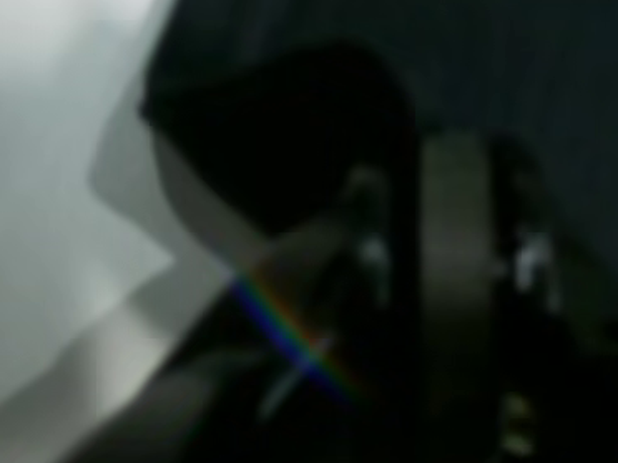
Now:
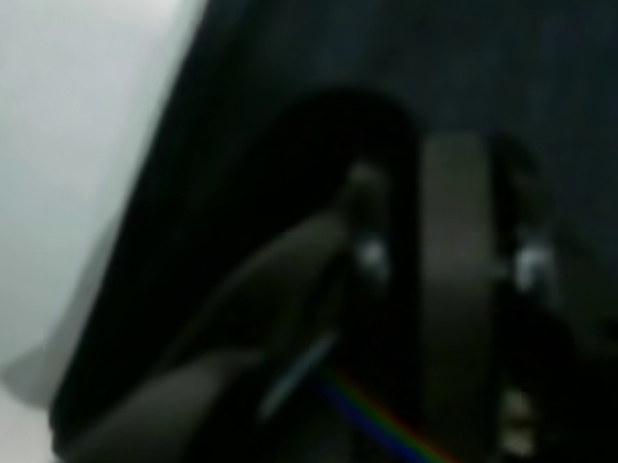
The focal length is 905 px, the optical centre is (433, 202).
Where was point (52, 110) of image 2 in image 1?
out of view
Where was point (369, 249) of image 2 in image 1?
on the gripper
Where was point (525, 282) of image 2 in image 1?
on the gripper
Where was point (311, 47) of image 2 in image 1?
out of view
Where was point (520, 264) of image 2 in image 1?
on the gripper
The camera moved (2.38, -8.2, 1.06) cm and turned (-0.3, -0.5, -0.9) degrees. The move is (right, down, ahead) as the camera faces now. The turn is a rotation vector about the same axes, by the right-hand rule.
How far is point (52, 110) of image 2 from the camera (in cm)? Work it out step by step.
Same point in image 1: out of view, so can't triangulate
Estimated depth ≈ 17.1 cm
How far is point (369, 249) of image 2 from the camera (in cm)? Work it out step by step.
Same point in image 1: it moves with the camera, so can't triangulate
Estimated depth ≈ 9.7 cm
